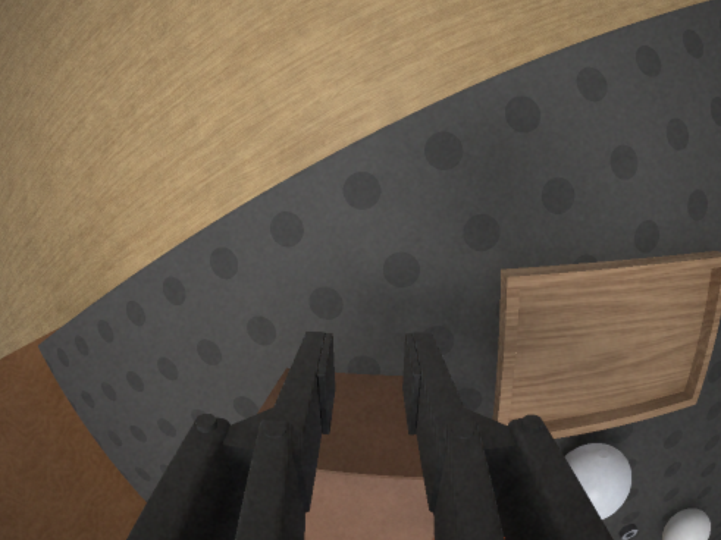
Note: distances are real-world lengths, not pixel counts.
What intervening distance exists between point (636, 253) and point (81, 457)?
53.8 cm

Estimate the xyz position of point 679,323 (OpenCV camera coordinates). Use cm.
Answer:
(19.9, 3.9, 16.8)

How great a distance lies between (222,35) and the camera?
79.5cm

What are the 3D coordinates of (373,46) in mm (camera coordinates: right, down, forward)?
(27, -528, 756)

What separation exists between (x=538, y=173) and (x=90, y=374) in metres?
0.37

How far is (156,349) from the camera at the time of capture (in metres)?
0.23

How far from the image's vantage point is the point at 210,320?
21.5 cm

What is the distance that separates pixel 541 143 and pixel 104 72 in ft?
4.25

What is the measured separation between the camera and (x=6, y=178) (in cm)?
105.8

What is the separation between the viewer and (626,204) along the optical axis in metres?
0.16

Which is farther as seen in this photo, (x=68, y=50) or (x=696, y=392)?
(x=68, y=50)

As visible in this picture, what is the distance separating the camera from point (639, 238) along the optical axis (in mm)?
163

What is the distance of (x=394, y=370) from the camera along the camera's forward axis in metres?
0.20

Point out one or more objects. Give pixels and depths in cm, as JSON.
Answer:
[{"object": "bulb", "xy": [602, 476], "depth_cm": 16.0}, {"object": "nut", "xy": [627, 531], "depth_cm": 21.8}, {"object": "tray", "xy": [607, 339], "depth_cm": 17.8}, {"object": "ball", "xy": [677, 523], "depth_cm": 19.7}, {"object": "box", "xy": [366, 492], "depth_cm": 13.4}]

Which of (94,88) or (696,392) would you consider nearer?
(696,392)

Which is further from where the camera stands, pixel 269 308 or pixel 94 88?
pixel 94 88

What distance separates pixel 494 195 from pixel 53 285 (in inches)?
64.36

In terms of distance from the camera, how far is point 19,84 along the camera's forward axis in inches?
36.70
